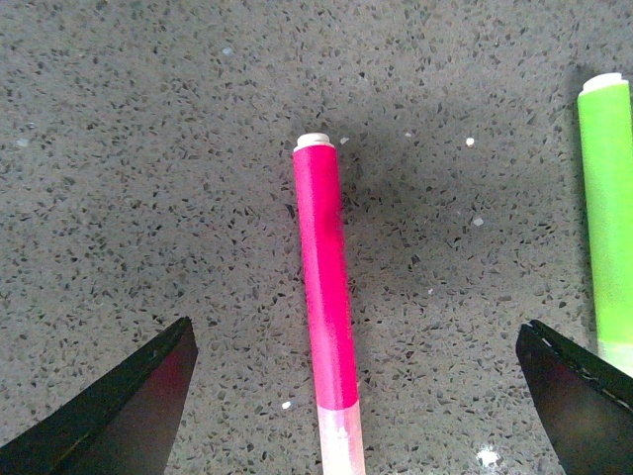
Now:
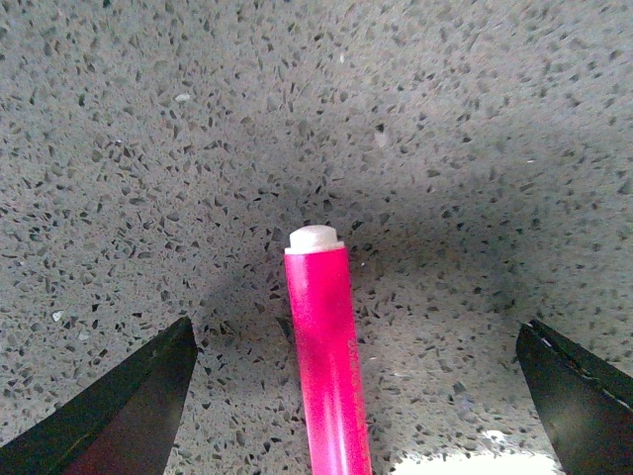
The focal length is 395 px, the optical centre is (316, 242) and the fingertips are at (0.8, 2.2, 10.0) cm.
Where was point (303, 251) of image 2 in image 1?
[307, 146]
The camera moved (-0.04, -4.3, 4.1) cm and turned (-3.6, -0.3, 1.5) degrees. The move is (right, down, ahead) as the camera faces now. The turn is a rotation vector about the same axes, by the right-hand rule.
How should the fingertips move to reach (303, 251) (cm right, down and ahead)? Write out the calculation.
Same point in image 1: (307, 146)
Lens distortion: small
Corrected for the turn = (307, 146) rotated by (3.6, 0.3, -1.5) degrees = (306, 120)
Disparity in y = 120 − 251 = -131 px
Pixels from centre = 120 − 242 = -122 px
Depth = (focal length × move down − pixels from centre × move ahead) ÷ disparity = (395 × (-4.3) − (-122) × 4.1) ÷ (-131) = (-1698.5 − (-500.2)) ÷ (-131) = -1198.3 ÷ (-131) = 9.1 cm
Right of the camera = (x − centre x) × depth ÷ focal length = (303 − 316) × 9.1 ÷ 395 = -0.3 cm
Down from the camera = (y − centre y) × depth ÷ focal length = (251 − 242) × 9.1 ÷ 395 = 0.2 cm
From the fingertips = (right, down, depth) − fingertips = (-0.3, 0.2, 9.1) − (0.8, 2.2, 10.0) = (-1.1, -2.0, -0.9) cm
Between the fingers? no
